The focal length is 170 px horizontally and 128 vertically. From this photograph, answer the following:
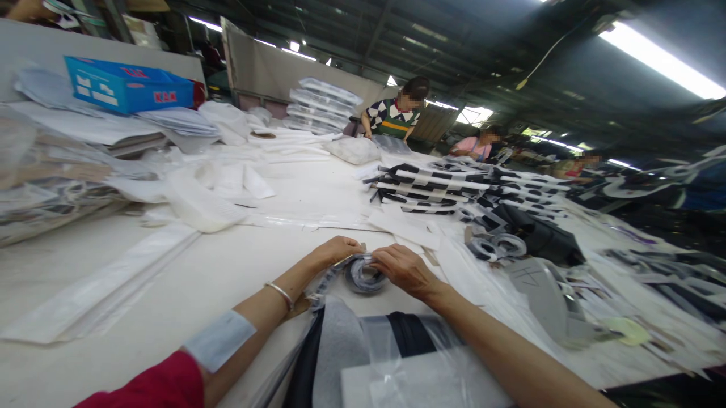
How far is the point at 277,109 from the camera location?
1.81 m

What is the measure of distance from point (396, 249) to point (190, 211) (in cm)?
43.4

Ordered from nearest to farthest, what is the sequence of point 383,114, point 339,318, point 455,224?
point 339,318 < point 455,224 < point 383,114

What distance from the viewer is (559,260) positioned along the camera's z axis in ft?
1.93

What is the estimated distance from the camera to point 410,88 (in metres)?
1.12

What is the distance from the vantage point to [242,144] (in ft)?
2.54

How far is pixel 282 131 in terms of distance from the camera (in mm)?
946

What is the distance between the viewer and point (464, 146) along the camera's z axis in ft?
6.45

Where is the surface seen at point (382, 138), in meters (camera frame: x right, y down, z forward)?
(0.199, -0.642, 1.445)

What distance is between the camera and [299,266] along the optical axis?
11.54 inches

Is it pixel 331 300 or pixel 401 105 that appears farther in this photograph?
pixel 401 105

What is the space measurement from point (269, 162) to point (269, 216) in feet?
1.11

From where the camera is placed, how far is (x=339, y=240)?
1.208ft

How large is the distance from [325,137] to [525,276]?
1183mm

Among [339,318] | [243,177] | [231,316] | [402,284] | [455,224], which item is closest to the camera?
[231,316]

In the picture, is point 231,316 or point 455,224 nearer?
point 231,316

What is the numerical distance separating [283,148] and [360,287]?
2.706 ft

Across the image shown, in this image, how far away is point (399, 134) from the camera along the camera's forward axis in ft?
4.91

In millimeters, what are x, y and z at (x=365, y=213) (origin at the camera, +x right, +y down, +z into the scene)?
(24, 71, 560)

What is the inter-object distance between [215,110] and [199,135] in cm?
22.3

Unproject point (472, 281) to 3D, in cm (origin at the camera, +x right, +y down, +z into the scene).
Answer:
(28.7, 28.3, 43.8)

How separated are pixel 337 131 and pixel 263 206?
909 mm

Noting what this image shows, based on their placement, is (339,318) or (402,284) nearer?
(339,318)
